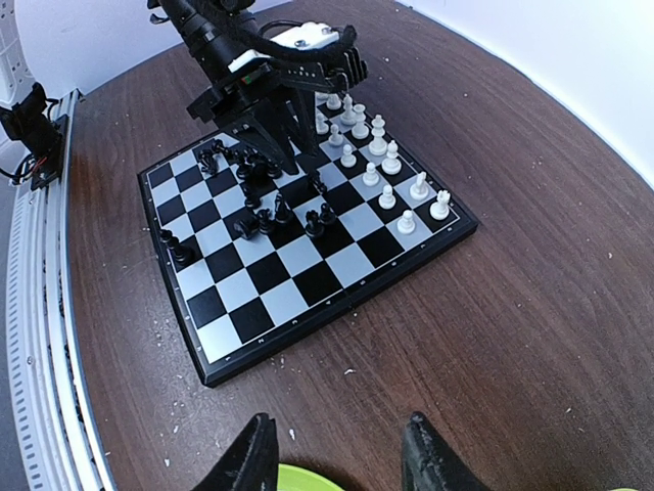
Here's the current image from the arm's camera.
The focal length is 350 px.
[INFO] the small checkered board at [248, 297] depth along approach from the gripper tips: 7 inches
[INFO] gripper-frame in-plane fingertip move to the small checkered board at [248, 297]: Left by 3 inches, down by 3 inches
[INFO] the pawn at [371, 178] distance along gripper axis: 11 inches
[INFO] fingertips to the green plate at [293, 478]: Left by 1 inch, down by 6 inches, forward by 3 inches
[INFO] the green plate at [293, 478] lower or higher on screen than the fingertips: Lower
